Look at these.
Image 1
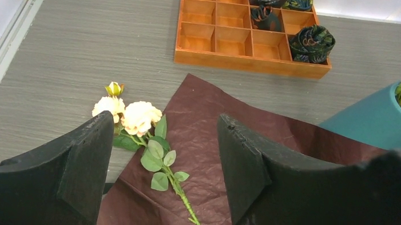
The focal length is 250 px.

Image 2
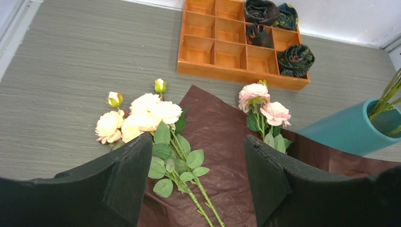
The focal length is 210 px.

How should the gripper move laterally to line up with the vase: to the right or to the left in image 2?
Right.
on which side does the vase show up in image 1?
Right.
